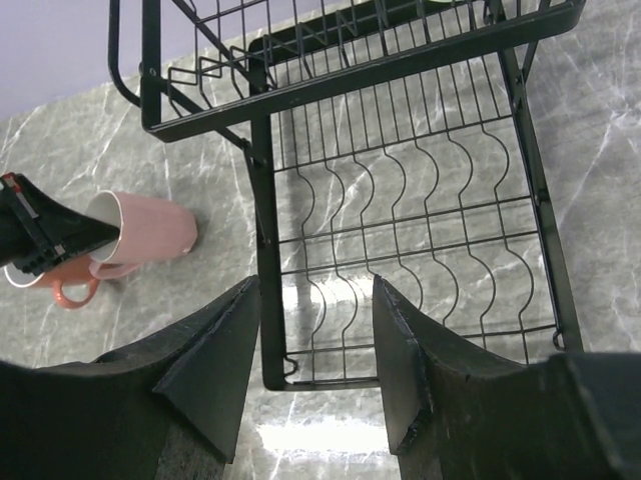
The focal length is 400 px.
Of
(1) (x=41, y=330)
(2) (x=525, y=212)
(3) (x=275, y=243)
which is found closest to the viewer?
(2) (x=525, y=212)

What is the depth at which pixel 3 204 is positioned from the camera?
14.82 inches

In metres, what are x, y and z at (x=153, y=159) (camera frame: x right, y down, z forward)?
(-0.260, -0.117, 0.582)

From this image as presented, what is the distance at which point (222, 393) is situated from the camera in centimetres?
9.9

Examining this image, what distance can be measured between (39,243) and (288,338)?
27.7cm

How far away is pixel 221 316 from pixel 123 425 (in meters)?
0.046

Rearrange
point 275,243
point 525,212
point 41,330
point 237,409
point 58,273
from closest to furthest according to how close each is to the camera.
1. point 237,409
2. point 525,212
3. point 275,243
4. point 58,273
5. point 41,330

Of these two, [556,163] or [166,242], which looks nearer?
[556,163]

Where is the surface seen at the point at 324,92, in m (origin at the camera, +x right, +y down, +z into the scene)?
(-0.003, -0.087, 0.233)

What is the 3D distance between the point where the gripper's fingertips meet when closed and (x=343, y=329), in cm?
30.7

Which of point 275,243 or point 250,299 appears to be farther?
point 275,243

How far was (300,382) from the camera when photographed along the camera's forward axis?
443 mm

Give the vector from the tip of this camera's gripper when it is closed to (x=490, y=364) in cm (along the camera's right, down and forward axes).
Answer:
(3.5, 0.4, -7.9)

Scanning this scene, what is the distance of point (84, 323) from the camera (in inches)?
22.39

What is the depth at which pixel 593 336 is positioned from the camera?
368 mm

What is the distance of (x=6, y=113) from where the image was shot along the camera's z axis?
0.710 m

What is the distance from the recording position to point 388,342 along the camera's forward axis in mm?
108

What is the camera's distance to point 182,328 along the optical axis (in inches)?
3.73

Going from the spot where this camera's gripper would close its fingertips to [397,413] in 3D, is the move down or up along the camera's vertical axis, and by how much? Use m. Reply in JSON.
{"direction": "down", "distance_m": 0.024}

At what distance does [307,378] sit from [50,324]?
0.424 meters

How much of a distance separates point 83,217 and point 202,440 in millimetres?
436

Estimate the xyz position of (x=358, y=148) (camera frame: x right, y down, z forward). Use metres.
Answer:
(0.036, -0.109, 0.479)

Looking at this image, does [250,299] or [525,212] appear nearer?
[250,299]

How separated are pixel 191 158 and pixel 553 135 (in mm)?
457

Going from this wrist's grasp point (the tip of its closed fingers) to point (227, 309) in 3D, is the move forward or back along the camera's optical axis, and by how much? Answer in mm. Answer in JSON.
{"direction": "back", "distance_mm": 41}

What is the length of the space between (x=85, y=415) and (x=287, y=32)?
1.627 feet

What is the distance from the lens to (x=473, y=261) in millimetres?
413
